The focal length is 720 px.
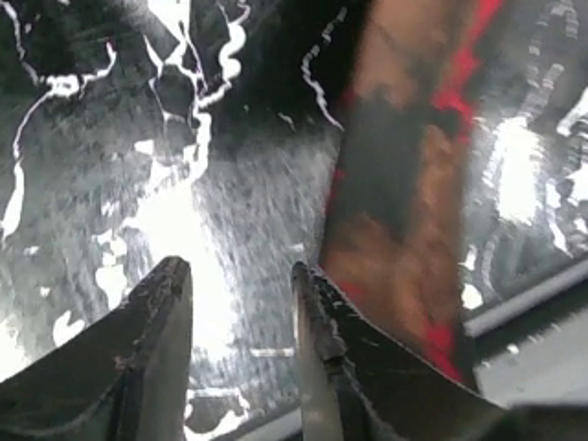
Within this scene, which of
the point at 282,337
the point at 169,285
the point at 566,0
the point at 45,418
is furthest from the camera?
the point at 282,337

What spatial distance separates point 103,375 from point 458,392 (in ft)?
0.14

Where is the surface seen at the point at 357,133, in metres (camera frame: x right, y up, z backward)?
(0.015, 0.021, -0.170)

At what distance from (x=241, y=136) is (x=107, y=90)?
3.8 centimetres

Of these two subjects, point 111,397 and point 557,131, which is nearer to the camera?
point 111,397

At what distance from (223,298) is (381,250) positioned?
0.06 meters

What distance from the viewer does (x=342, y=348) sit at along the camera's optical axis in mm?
98

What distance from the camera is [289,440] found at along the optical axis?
0.955 feet

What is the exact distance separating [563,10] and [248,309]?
12.5 cm

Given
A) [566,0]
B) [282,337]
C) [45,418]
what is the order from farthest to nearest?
[282,337] → [566,0] → [45,418]

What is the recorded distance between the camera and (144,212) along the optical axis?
176mm

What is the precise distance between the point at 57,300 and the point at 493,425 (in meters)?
0.16

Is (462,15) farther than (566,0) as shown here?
No

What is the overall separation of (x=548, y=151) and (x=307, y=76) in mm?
105

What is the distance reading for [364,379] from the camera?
0.285 feet

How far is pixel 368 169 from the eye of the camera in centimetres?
17.5

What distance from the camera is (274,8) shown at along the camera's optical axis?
0.518 ft

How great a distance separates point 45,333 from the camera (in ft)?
0.61

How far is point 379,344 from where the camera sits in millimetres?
100

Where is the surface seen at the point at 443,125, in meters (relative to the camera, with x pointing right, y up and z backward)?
(0.038, 0.024, -0.184)

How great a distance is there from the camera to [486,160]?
0.23 metres

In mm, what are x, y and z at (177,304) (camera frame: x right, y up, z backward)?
(-19, -13, -116)

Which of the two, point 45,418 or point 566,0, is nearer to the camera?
point 45,418
